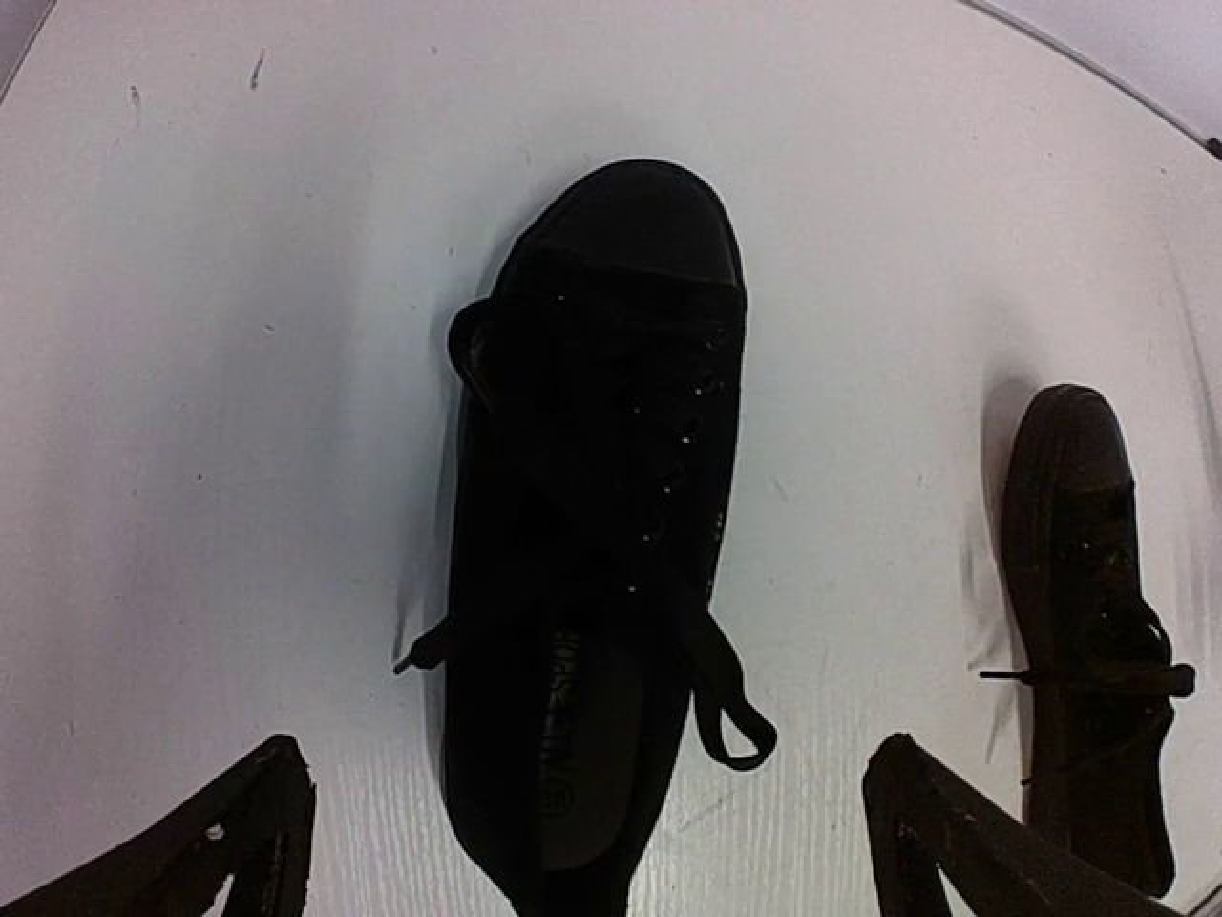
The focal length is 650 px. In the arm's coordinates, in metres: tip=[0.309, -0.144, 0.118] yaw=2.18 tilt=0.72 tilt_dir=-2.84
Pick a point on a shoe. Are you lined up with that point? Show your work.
Shoe: pixel (579, 639)
Where the gripper would land if it went straight down: (530, 708)
Error right in the picture ≈ 0.013 m
Error up in the picture ≈ 0.019 m
Picture right, in the arm's axes = (cos(yaw), sin(yaw)) = (cos(2.18), sin(2.18)) = (-0.572, 0.820)
Picture up, in the arm's axes = (-sin(yaw), cos(yaw)) = (-0.820, -0.572)
Move = error right × picture right + error up × picture up = 0.013 × (-0.572, 0.820) + 0.019 × (-0.820, -0.572) = (-0.023, 0.000) m
Target = tip + move = (0.309, -0.144) + (-0.023, 0.000) = (0.286, -0.144) m
Distance to move = √((-0.023)² + 0.000²) = 0.023 m
Lined up (within 0.02 m)? 0.023 ≥ 0.02, so no
